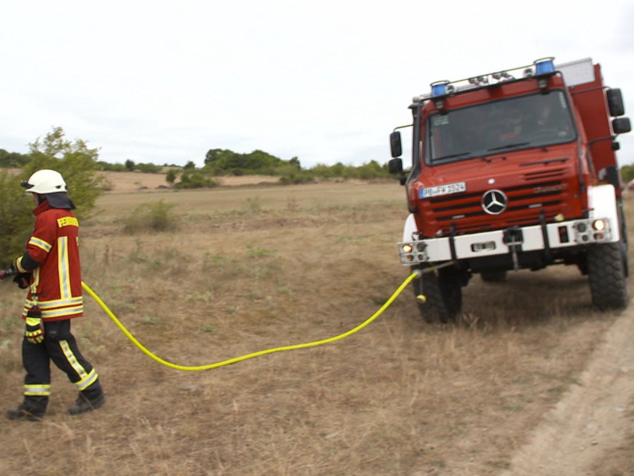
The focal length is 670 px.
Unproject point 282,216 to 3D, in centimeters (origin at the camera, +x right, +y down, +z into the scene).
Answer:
(-122, -74, 2336)

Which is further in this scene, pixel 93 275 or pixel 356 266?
pixel 356 266

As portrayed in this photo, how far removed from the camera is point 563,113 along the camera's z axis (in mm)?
7973

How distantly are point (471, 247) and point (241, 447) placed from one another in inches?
144

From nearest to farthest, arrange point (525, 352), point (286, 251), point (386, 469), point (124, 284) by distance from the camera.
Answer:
1. point (386, 469)
2. point (525, 352)
3. point (124, 284)
4. point (286, 251)

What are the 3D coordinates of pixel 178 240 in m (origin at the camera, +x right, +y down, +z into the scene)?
(-3.51, 0.05, 16.86)

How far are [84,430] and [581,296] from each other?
6.86 m

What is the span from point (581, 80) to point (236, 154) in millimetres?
58232

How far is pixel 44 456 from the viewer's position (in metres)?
4.71

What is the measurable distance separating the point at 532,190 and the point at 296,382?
10.6 ft

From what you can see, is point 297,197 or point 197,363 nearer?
point 197,363

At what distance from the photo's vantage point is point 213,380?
6406 mm

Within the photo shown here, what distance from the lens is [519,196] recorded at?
285 inches

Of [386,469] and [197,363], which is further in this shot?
[197,363]

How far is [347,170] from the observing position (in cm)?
6491

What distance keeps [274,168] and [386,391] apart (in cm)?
5604

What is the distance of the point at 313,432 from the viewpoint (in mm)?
4980

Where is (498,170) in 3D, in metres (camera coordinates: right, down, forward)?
(1.98, -0.74, 7.44)

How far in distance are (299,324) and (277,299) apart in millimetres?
1127

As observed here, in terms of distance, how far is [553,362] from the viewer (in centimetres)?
628

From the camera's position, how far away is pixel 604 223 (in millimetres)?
7068

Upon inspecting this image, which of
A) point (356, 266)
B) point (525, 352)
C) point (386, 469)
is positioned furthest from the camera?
point (356, 266)

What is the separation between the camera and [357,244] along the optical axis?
1535 cm
